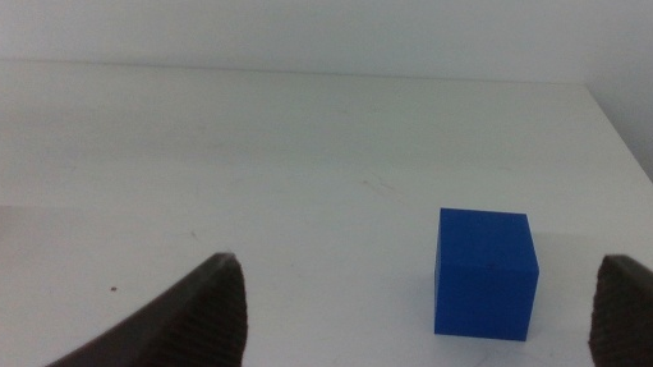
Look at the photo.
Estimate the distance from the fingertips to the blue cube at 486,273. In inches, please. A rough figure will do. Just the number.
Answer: 7
